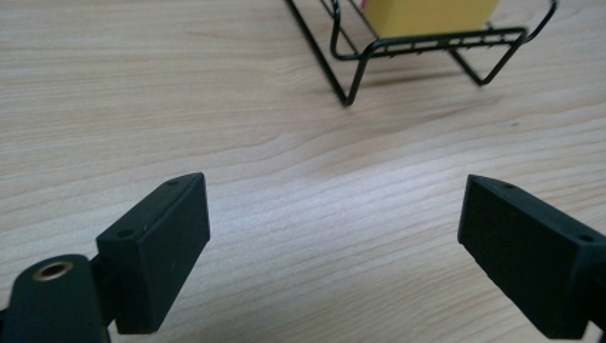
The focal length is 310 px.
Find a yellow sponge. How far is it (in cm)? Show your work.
Pixel: (400, 17)
Opposite edges: (366, 19), (488, 19)
Size in pixels = 488 − 366 = 122 px
Physical size ≈ 6.9 cm
Depth = focal length × physical size ÷ size in pixels = 310 × 6.9 ÷ 122 = 17.5 cm
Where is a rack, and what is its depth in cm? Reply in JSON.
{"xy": [388, 46], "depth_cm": 15.2}
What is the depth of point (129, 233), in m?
0.065
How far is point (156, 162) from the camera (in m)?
0.147
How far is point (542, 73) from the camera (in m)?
0.238
